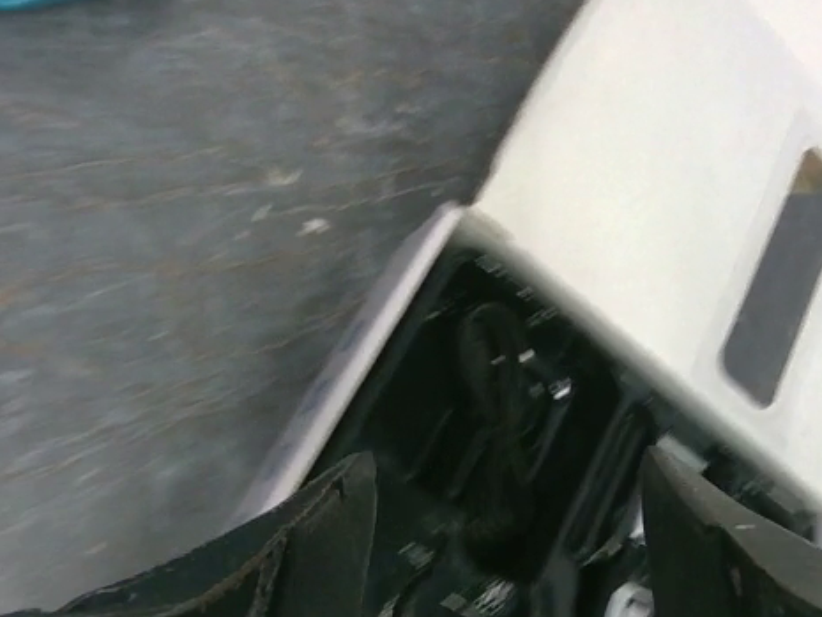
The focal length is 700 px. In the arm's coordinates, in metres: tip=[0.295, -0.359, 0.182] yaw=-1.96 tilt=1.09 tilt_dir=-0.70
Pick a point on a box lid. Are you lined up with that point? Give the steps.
Box lid: pixel (743, 177)
Going straight down, the gripper lands at: (310, 473)
Error right in the picture ≈ 0.197 m
Error up in the picture ≈ 0.149 m
Picture right, in the arm's axes = (cos(yaw), sin(yaw)) = (cos(-1.96), sin(-1.96)) = (-0.379, -0.925)
Picture up, in the arm's axes = (-sin(yaw), cos(yaw)) = (0.925, -0.379)
Move = error right * picture right + error up * picture up = 0.197 * (-0.379, -0.925) + 0.149 * (0.925, -0.379) = (0.063, -0.239) m
Target = tip + move = (0.295, -0.359) + (0.063, -0.239) = (0.358, -0.598) m
Length of the move = sqrt(0.063^2 + (-0.239)^2) = 0.247 m
Lined up (within 0.02 m)? 0.247 >= 0.02, so no
